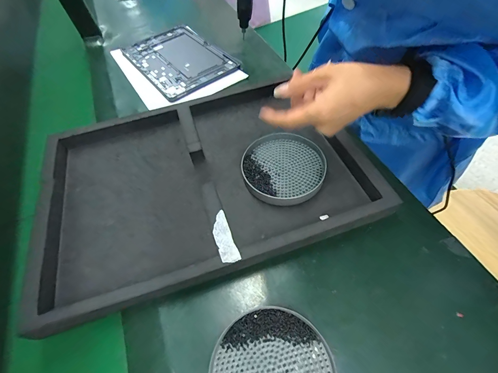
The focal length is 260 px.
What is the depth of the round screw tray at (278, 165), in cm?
37.4
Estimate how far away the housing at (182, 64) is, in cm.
57.5
